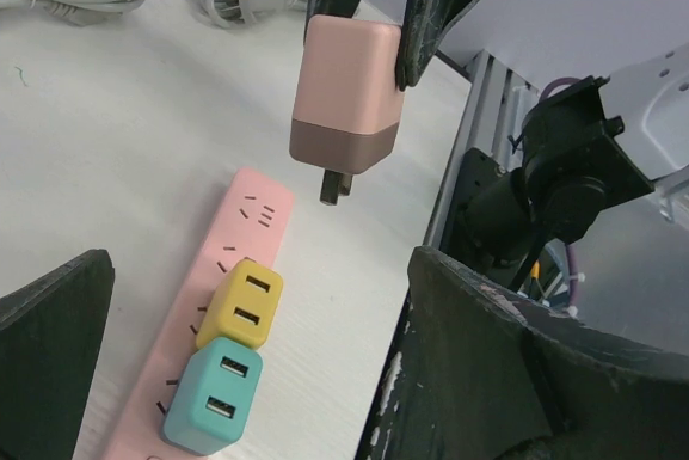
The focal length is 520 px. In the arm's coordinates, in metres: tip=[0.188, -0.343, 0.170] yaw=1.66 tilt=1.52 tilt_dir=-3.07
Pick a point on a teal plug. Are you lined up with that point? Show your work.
Teal plug: pixel (211, 404)
Going straight down, the gripper lands at: (153, 382)
Offset right in the picture ≈ 0.017 m
Offset up in the picture ≈ -0.018 m
Picture right, in the arm's axes = (cos(yaw), sin(yaw)) = (cos(1.66), sin(1.66)) = (-0.089, 0.996)
Picture up, in the arm's axes = (-sin(yaw), cos(yaw)) = (-0.996, -0.089)
Move = offset right × picture right + offset up × picture up = 0.017 × (-0.089, 0.996) + (-0.018) × (-0.996, -0.089) = (0.016, 0.019) m
Target = tip + move = (0.188, -0.343) + (0.016, 0.019) = (0.204, -0.324) m
Length of the move = √(0.016² + 0.019²) = 0.025 m
Lined up (within 0.02 m)? 0.025 ≥ 0.02, so no
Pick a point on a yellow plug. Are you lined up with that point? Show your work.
Yellow plug: pixel (246, 296)
Going straight down, the gripper lands at: (153, 382)
Offset right in the picture ≈ 0.029 m
Offset up in the picture ≈ 0.031 m
Picture right, in the arm's axes = (cos(yaw), sin(yaw)) = (cos(1.66), sin(1.66)) = (-0.089, 0.996)
Picture up, in the arm's axes = (-sin(yaw), cos(yaw)) = (-0.996, -0.089)
Move = offset right × picture right + offset up × picture up = 0.029 × (-0.089, 0.996) + 0.031 × (-0.996, -0.089) = (-0.033, 0.026) m
Target = tip + move = (0.188, -0.343) + (-0.033, 0.026) = (0.155, -0.317) m
Length of the move = √((-0.033)² + 0.026²) = 0.042 m
Lined up (within 0.02 m)? 0.042 ≥ 0.02, so no
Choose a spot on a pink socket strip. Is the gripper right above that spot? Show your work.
Pink socket strip: pixel (250, 221)
Going straight down, the gripper lands at: (153, 382)
Offset right in the picture ≈ 0.047 m
Offset up in the picture ≈ 0.103 m
Picture right, in the arm's axes = (cos(yaw), sin(yaw)) = (cos(1.66), sin(1.66)) = (-0.089, 0.996)
Picture up, in the arm's axes = (-sin(yaw), cos(yaw)) = (-0.996, -0.089)
Move = offset right × picture right + offset up × picture up = 0.047 × (-0.089, 0.996) + 0.103 × (-0.996, -0.089) = (-0.107, 0.038) m
Target = tip + move = (0.188, -0.343) + (-0.107, 0.038) = (0.081, -0.305) m
Length of the move = √((-0.107)² + 0.038²) = 0.114 m
Lined up (within 0.02 m)? 0.114 ≥ 0.02, so no
